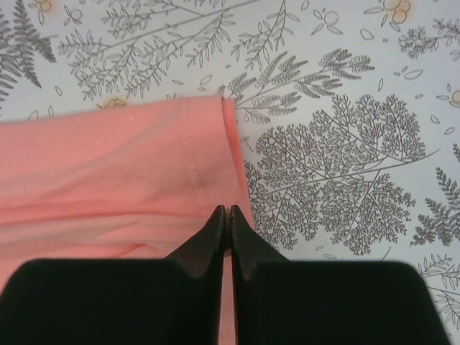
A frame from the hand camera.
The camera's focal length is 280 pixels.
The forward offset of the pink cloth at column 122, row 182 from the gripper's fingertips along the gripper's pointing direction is 29 mm.
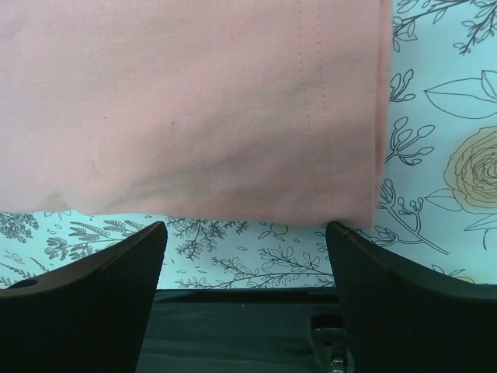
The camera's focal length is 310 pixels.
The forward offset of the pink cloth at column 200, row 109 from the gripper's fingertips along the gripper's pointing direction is 32 mm.
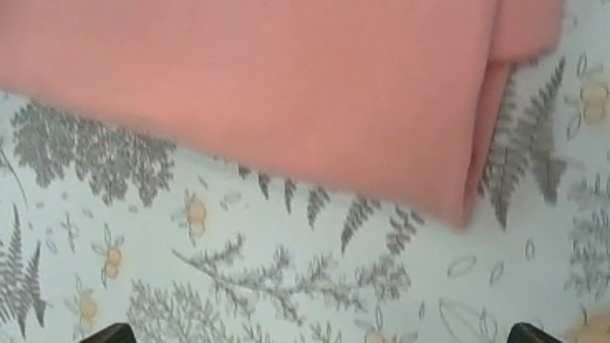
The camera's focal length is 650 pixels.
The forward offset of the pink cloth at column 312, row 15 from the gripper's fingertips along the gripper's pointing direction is 133 mm.
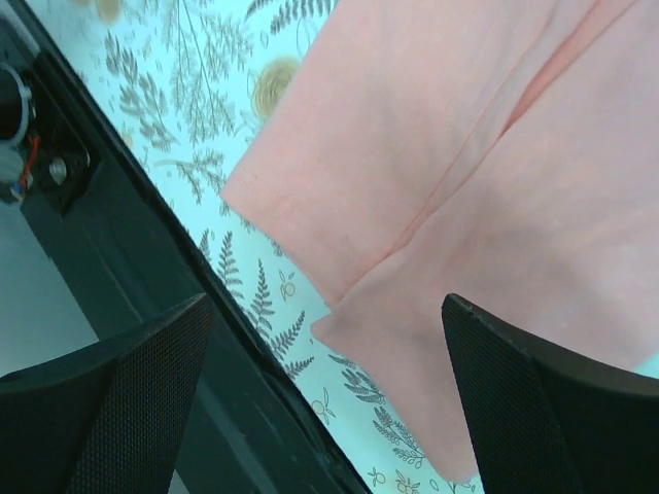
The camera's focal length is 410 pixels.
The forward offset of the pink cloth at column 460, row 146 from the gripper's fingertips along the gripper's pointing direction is 83 mm.
